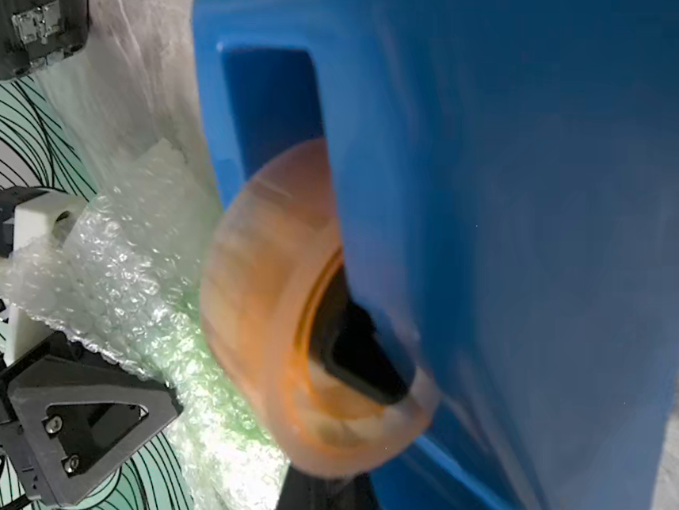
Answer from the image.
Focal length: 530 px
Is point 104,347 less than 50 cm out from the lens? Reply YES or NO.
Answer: YES
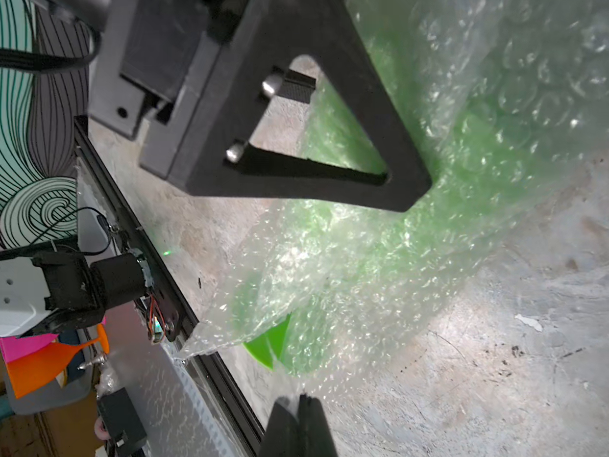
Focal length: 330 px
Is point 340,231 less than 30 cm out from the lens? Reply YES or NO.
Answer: YES
